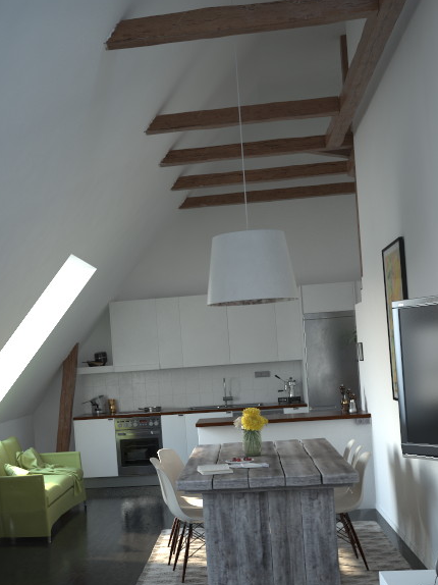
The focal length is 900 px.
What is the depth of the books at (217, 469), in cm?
607.9
